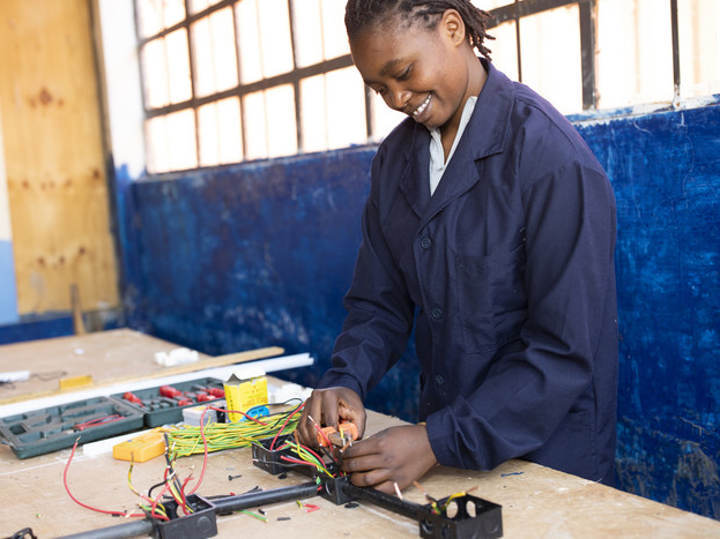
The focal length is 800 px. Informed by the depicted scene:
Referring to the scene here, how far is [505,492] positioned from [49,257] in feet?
14.1

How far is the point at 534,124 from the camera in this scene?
145cm

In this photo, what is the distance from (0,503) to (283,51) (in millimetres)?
2465

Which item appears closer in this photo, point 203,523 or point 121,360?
point 203,523

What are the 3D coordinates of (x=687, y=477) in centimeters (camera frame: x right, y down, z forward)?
(74, 47, 187)

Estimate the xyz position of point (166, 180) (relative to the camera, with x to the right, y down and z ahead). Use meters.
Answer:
(-1.10, -0.51, 4.50)

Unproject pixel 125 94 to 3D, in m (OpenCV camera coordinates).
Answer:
(-1.45, -1.08, 4.86)

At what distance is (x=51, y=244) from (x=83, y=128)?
30.3 inches

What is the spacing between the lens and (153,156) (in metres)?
4.92

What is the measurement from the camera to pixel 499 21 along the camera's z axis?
2377 mm

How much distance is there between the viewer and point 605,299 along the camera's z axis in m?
1.44

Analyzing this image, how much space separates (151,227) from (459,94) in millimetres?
3529

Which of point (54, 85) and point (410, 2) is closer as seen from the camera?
point (410, 2)

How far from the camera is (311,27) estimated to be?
3.25m

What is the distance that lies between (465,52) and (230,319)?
267cm

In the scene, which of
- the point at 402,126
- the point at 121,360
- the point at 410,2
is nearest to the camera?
the point at 410,2

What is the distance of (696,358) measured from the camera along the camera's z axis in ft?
5.95

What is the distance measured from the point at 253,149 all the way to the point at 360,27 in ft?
7.64

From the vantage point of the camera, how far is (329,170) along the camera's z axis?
121 inches

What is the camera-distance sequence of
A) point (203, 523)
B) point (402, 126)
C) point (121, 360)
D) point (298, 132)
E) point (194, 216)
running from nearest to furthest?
point (203, 523) → point (402, 126) → point (121, 360) → point (298, 132) → point (194, 216)

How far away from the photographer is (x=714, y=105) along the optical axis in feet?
5.65

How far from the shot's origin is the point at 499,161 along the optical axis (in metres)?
1.48

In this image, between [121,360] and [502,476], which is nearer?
[502,476]
